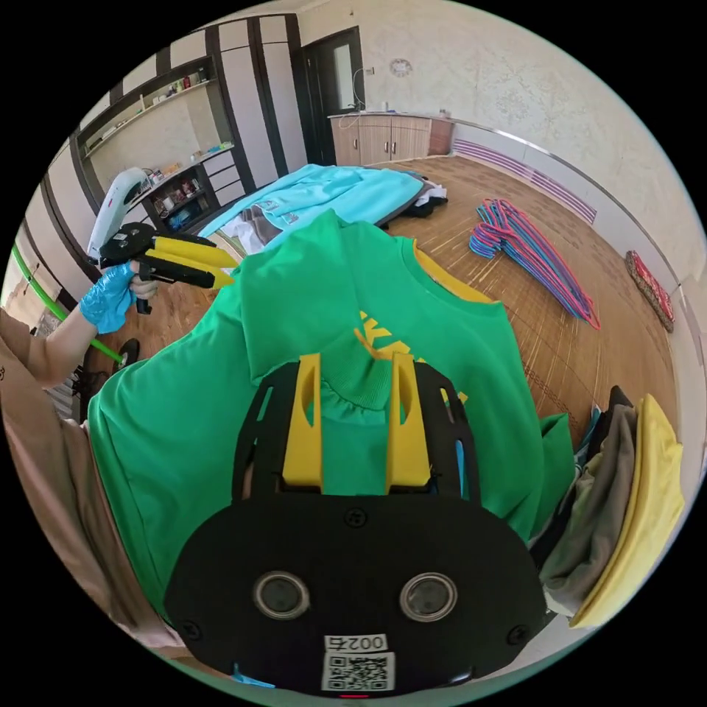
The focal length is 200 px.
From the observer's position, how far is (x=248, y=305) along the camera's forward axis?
31.5cm

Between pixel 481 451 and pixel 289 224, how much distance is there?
625 millimetres

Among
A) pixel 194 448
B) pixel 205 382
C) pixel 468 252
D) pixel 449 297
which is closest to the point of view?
pixel 194 448

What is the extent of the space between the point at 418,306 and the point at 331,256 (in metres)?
0.189

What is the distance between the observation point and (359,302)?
1.105ft

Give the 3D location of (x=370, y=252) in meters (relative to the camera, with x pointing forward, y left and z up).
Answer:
(0.379, -0.030, 0.206)

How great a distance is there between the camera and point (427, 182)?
596 millimetres

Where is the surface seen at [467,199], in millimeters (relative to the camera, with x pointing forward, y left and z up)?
(623, -458, 644)

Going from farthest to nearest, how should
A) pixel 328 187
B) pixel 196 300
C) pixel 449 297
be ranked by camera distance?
pixel 196 300 > pixel 328 187 > pixel 449 297

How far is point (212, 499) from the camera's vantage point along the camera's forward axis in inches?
7.25

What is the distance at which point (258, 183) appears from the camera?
82.92 inches

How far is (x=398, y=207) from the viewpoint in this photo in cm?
46.3

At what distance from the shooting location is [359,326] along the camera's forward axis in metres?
0.314

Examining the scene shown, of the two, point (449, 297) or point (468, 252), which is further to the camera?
point (468, 252)

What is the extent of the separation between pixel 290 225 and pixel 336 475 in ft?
1.777

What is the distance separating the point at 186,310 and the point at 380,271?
5.256ft

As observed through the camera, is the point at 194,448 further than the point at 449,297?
No

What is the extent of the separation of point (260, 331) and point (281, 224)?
1.174 feet

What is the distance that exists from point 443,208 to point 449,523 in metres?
0.787

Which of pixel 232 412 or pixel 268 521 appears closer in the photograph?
pixel 268 521

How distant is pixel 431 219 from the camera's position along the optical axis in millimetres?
504

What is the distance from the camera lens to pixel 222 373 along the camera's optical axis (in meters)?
0.270

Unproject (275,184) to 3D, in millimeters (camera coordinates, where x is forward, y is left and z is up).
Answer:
(613, 320, 686)
